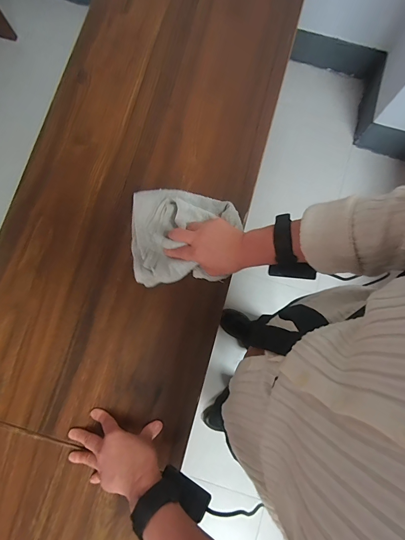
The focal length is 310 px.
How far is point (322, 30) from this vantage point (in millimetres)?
1221

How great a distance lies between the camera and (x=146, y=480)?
0.367m

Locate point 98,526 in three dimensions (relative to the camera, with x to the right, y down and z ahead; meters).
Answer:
(-0.151, 0.374, 0.449)

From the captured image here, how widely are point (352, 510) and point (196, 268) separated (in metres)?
0.371

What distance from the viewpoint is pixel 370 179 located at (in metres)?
1.345

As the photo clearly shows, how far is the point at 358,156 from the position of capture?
1.325m

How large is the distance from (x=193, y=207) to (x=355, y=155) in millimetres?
1128

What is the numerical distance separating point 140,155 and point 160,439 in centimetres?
47.9

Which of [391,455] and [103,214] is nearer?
[391,455]

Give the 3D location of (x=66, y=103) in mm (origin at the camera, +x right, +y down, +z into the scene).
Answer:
(-249, -305, 565)

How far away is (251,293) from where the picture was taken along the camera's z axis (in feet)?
3.988

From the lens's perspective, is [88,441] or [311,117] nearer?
[88,441]

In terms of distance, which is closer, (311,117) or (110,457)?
(110,457)

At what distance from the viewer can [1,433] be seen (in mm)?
463

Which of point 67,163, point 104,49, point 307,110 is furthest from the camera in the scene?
point 307,110

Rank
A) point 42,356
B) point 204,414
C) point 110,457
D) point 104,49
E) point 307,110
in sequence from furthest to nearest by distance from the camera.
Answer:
point 307,110, point 204,414, point 104,49, point 42,356, point 110,457

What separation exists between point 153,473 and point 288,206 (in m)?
1.246

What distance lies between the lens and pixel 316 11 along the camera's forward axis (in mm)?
1127

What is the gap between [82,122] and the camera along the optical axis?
56.1cm

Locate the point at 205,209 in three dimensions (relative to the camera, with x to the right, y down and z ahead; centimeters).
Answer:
(0.6, -10.3, 52.2)

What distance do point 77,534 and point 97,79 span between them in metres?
0.755

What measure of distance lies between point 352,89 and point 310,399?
157.9cm

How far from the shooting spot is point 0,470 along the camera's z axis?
0.455m
